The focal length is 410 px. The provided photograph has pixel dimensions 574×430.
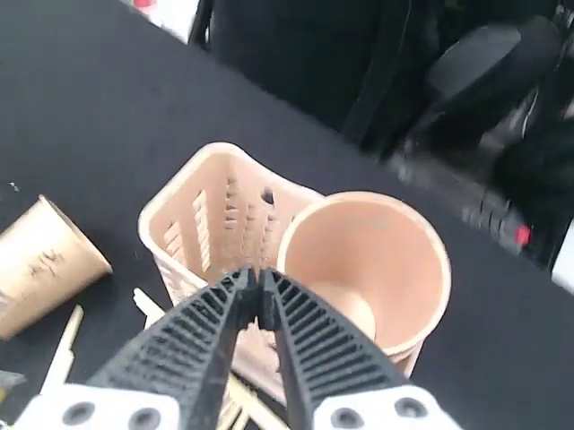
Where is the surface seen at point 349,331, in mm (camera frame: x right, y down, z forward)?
(16, 30, 100)

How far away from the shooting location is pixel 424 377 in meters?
0.34

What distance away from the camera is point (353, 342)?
9.5 centimetres

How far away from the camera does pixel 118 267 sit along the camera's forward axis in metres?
0.35

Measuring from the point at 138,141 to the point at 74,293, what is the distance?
0.16m

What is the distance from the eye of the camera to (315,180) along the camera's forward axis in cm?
41.5

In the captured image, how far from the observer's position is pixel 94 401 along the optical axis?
7.4 cm

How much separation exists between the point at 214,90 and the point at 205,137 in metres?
0.07

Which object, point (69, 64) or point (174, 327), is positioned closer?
point (174, 327)

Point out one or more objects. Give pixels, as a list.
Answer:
- tan paper cup (364, 269)

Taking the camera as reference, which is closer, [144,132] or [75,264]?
[75,264]

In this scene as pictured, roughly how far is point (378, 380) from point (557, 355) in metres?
0.36

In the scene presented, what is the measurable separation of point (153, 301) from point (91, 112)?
21.8 cm

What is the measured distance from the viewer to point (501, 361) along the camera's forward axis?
0.35 meters

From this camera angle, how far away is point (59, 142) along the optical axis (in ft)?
1.33

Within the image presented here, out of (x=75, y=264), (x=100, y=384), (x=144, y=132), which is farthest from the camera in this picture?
(x=144, y=132)

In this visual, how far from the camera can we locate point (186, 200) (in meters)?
0.26

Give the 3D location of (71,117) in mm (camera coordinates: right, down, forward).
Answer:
(-217, -94, 421)
